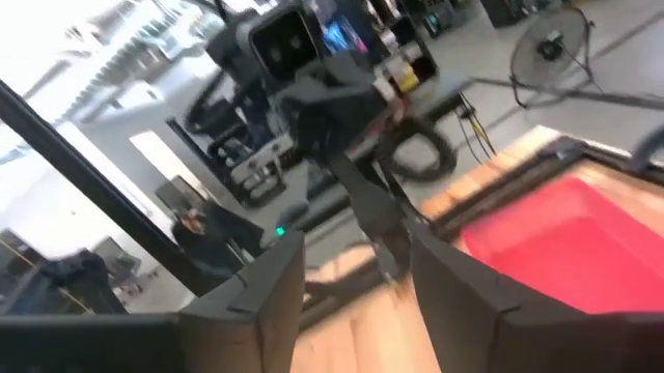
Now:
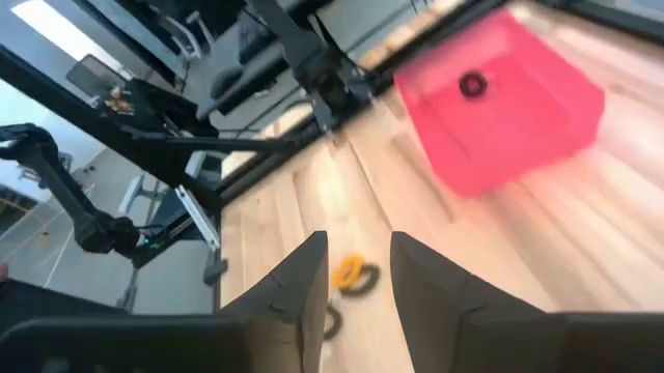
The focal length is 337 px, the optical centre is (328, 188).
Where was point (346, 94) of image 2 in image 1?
[410, 244]
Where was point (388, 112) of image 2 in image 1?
hidden
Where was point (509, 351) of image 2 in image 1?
on the gripper
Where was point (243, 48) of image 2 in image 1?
[310, 185]
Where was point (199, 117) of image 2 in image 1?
[262, 246]
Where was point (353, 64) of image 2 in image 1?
[416, 212]
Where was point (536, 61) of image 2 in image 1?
[624, 231]
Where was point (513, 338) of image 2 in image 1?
on the gripper
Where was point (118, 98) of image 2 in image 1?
[194, 218]
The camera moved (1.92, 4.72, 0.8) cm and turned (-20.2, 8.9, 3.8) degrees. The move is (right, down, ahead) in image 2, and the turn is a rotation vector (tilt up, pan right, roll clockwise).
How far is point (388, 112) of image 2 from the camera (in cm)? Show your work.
Match in image 1: hidden, so can't triangulate
Estimated depth ≈ 61.7 cm
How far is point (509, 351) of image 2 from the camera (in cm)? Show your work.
Match in image 1: it moves with the camera, so can't triangulate
Estimated depth ≈ 4.8 cm
